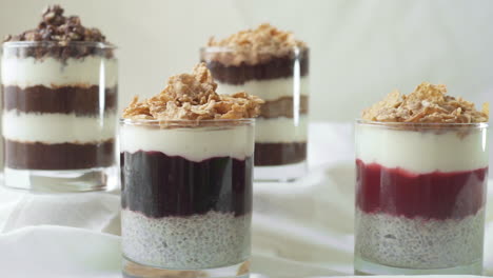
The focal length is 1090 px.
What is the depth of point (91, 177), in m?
0.758
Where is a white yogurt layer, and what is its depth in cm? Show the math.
Location: (422, 149)
Edge pixels: (356, 145), (487, 153)
Size in pixels = sqrt((487 - 356)^2 + (153 - 145)^2) = 131 px
Real size: about 7.4 cm
Distance = focal length * real size / size in pixels = 1090 * 7.4 / 131 = 61.6 cm
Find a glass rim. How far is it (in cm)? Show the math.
Location: (183, 121)
Edge pixels: (119, 121), (254, 121)
Size in pixels = 254 - 119 = 135 px
Real size: about 7.4 cm
Distance = focal length * real size / size in pixels = 1090 * 7.4 / 135 = 59.7 cm
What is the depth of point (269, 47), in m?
0.778
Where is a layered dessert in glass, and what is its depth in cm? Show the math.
Location: (420, 184)
Edge pixels: (414, 273), (429, 83)
Size in pixels = sqrt((429 - 414)^2 + (273 - 83)^2) = 191 px
Real size: about 10.9 cm
Distance = focal length * real size / size in pixels = 1090 * 10.9 / 191 = 62.2 cm
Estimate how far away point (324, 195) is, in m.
0.793
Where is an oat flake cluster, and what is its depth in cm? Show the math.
Location: (194, 101)
Edge pixels: (124, 110), (262, 100)
Size in pixels = sqrt((262 - 124)^2 + (110 - 100)^2) = 138 px
Real size: about 7.8 cm
Distance = focal length * real size / size in pixels = 1090 * 7.8 / 138 = 61.6 cm
